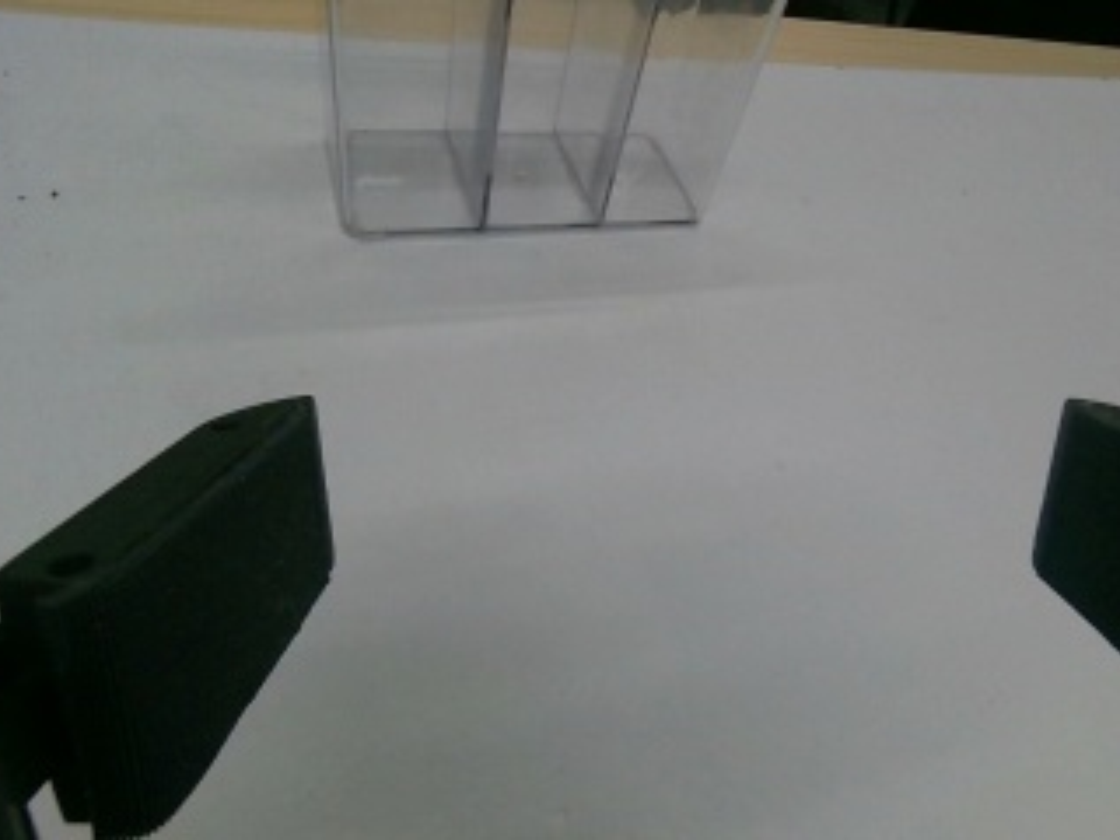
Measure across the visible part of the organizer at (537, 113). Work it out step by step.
Actual span ≈ 12.3 cm
Edges: (334, 118), (740, 118)
Span in the image = 740 - 334 = 406 px
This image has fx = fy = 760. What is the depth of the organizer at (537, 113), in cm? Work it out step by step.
Depth = focal length × actual span / span in the image = 760 × 12.3 / 406 = 23.0 cm
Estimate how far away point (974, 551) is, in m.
0.216
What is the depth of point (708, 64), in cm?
22.5
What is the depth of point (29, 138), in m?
0.229
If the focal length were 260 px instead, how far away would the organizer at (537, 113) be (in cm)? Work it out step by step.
Depth = focal length × actual span / span in the image = 260 × 12.3 / 406 = 7.9 cm
